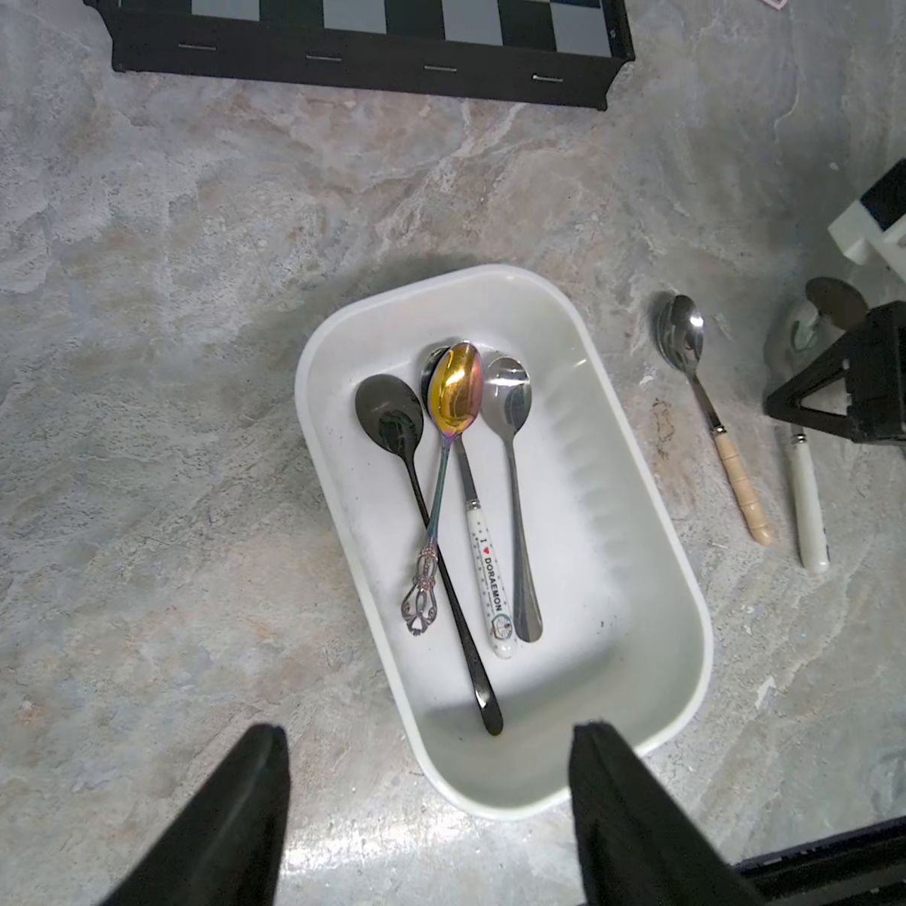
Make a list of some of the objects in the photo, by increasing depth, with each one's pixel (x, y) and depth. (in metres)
silver spoon: [499, 621]; 0.298 m
gold spoon: [455, 389]; 0.307 m
black spoon: [388, 410]; 0.309 m
white plastic tray: [627, 643]; 0.309 m
silver spoon: [506, 404]; 0.321 m
silver spoon: [679, 324]; 0.359 m
checkered black box: [568, 52]; 0.359 m
silver spoon: [799, 326]; 0.390 m

